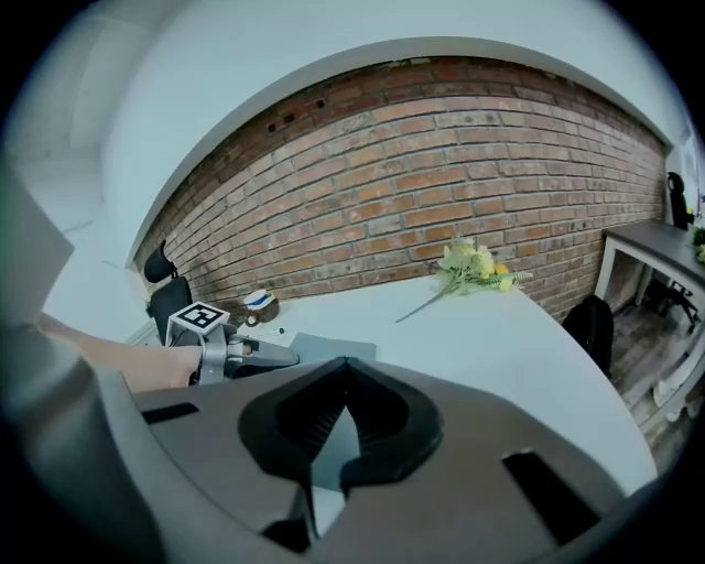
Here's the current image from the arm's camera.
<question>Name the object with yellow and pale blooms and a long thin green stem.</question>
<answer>It is a bunch of flowers, possibly artificial.</answer>
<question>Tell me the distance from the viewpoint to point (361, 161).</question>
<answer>Maybe 46.8 centimetres.</answer>
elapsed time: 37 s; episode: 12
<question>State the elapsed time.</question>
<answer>The elapsed time is 37 seconds.</answer>
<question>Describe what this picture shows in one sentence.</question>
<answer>A wide-angle view from a gripper shows a white table with a few items on it in front of a brick wall.</answer>
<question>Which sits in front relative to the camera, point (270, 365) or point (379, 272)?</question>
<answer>Point (270, 365) is closer.</answer>
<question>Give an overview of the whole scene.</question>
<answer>A white table stands by a brick wall in a bright room, with flowers and a few small items on it. A person's arm with a second gripper device reaches in from the left, while the dark jaws of the camera's own gripper fill the foreground. Another desk stands off to the right, and there are dark chairs at both sides of the room.</answer>
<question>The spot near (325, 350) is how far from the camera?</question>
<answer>About 31.4 centimetres.</answer>
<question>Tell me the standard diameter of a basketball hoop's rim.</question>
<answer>A standard basketball rim is 18 inches, or about 46 centimetres, in diameter.</answer>
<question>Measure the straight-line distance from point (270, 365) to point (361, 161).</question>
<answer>Approximately 57.9 centimetres.</answer>
